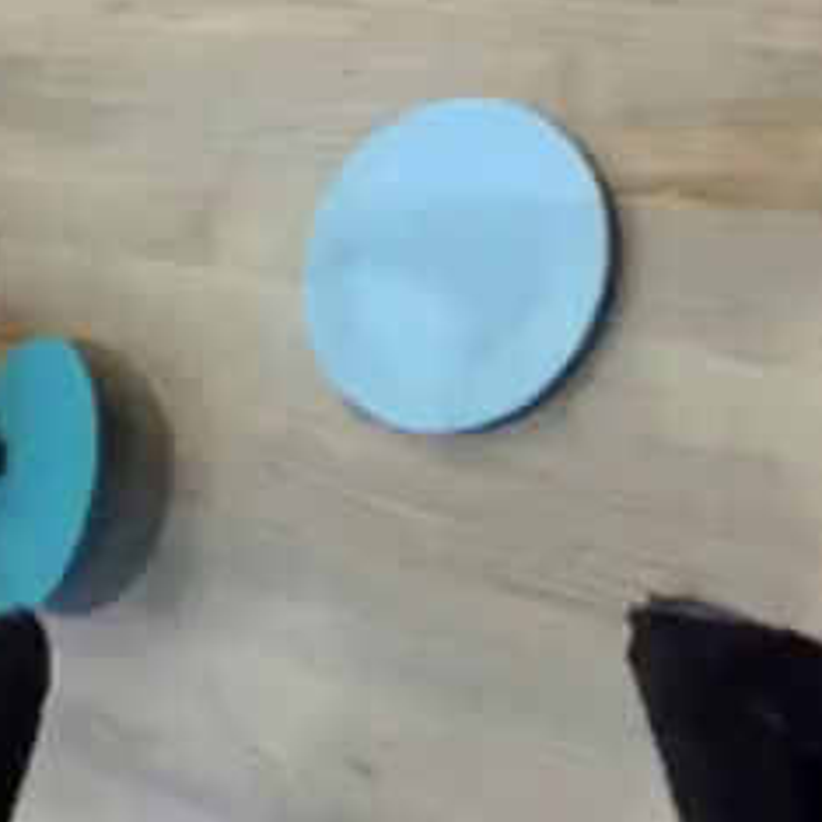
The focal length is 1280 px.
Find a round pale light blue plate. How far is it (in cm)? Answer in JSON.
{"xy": [459, 243], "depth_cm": 44.0}
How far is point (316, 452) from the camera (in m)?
0.472
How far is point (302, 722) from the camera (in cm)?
47.2
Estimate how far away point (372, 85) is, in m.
0.464
